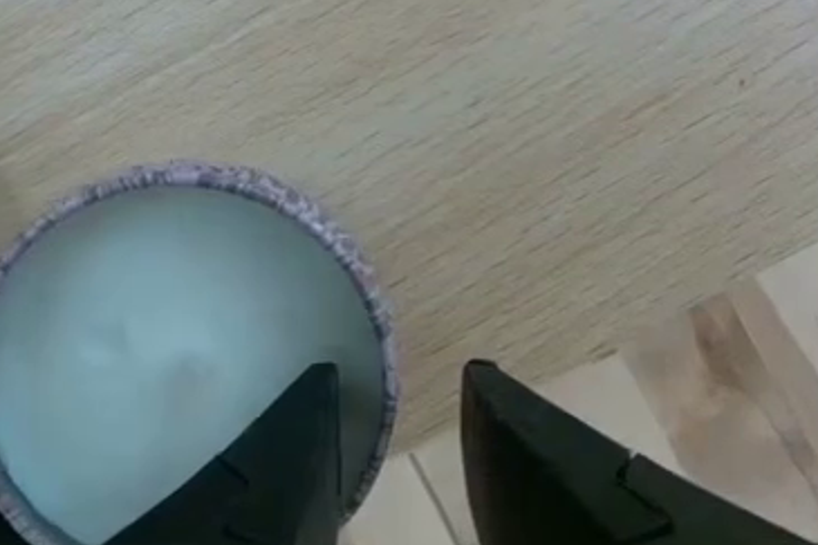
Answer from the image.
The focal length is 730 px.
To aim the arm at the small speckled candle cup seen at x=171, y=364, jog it 3.9 cm left and 0.0 cm up.
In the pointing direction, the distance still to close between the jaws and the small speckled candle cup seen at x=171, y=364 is 1.2 cm.
